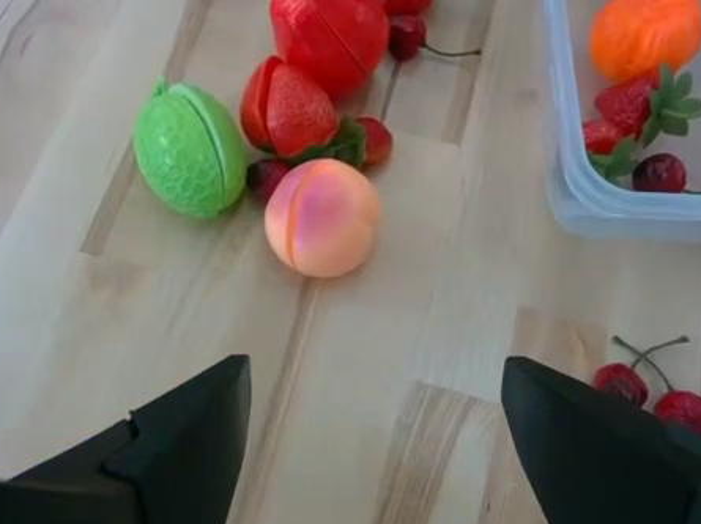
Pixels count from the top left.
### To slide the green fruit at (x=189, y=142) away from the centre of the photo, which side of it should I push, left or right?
Right

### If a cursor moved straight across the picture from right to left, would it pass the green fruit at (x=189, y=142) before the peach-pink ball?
No

